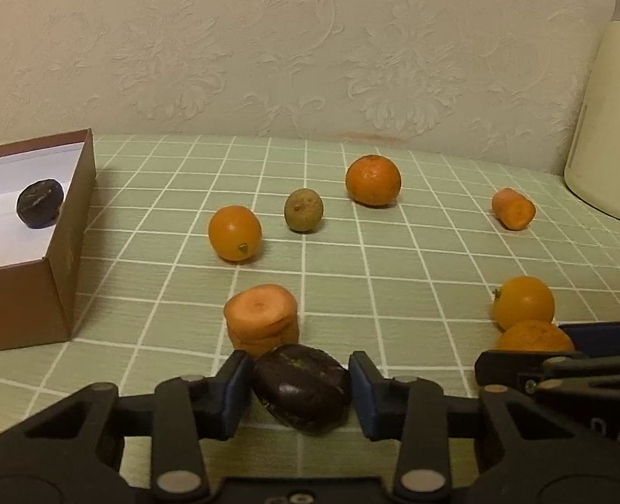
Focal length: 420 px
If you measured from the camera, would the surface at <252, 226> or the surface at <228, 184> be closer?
surface at <252, 226>

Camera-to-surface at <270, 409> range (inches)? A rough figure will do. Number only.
5

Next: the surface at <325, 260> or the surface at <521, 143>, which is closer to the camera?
surface at <325, 260>

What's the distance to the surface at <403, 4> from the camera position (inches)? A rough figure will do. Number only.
15

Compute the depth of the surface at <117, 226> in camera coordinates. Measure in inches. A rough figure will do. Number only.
10

